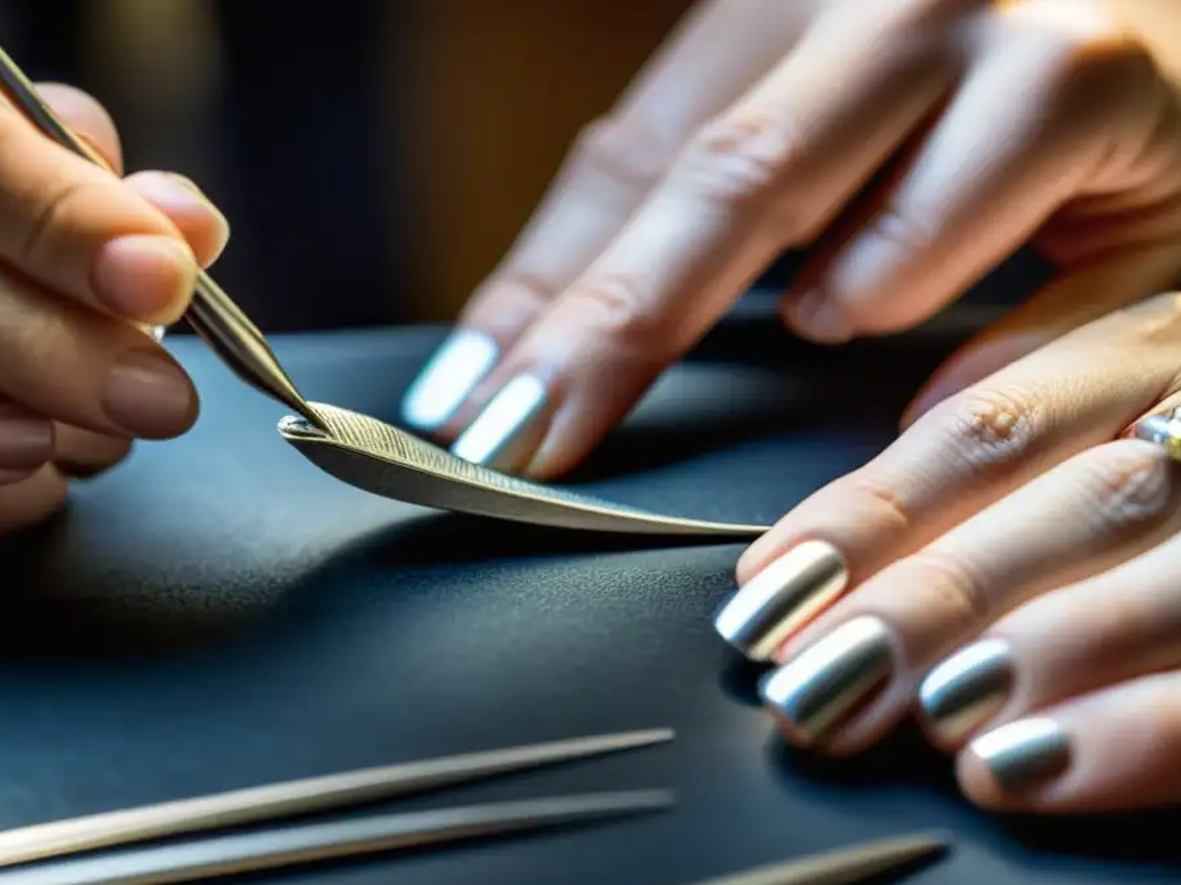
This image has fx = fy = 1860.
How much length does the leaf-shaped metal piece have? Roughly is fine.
Approximately 5 cm.

